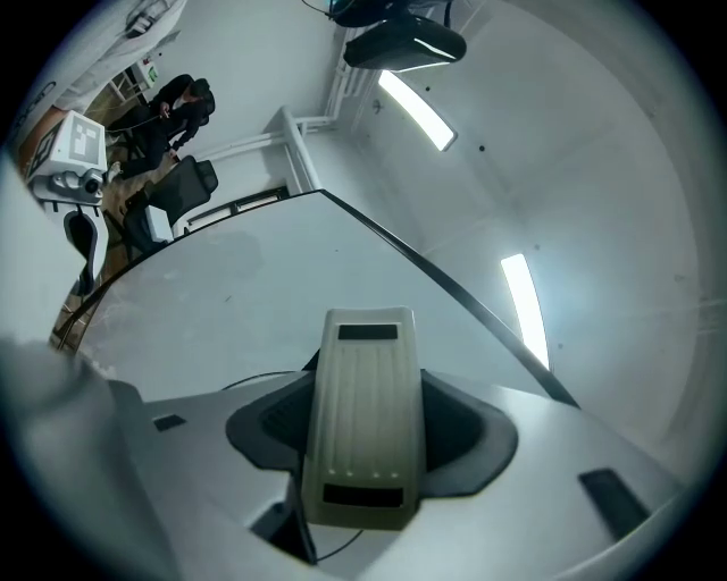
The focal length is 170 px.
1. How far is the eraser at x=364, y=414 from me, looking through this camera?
It's 6.6 centimeters away.
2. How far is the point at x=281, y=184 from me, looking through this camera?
It's 224.4 centimeters away.
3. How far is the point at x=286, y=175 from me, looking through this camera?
It's 220.0 centimeters away.
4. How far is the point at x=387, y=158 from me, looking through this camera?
It's 211.6 centimeters away.
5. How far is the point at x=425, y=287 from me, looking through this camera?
It's 19.6 centimeters away.
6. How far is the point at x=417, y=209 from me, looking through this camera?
It's 206.7 centimeters away.
